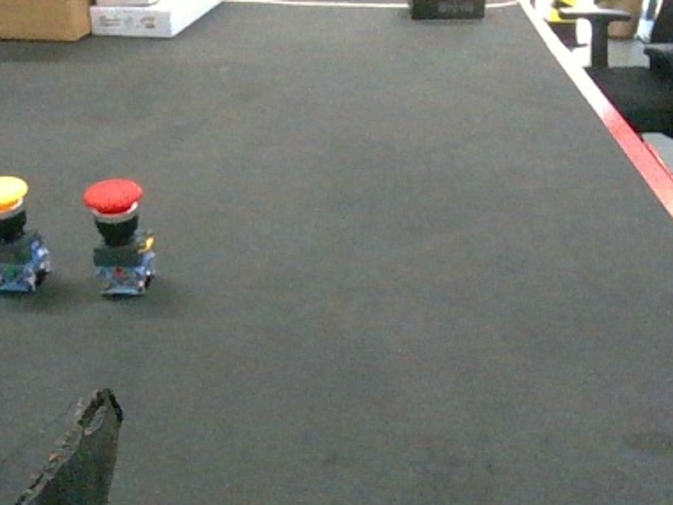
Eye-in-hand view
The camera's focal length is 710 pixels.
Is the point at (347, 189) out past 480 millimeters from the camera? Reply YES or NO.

YES

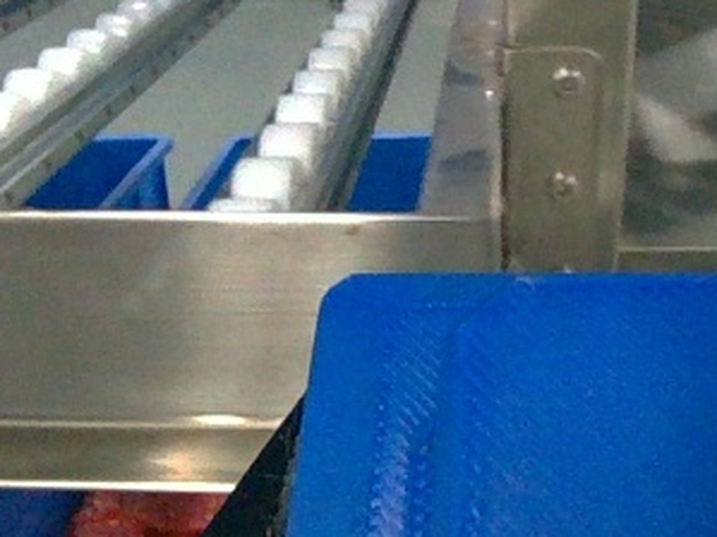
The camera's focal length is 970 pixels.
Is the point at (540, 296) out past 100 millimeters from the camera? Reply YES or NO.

NO

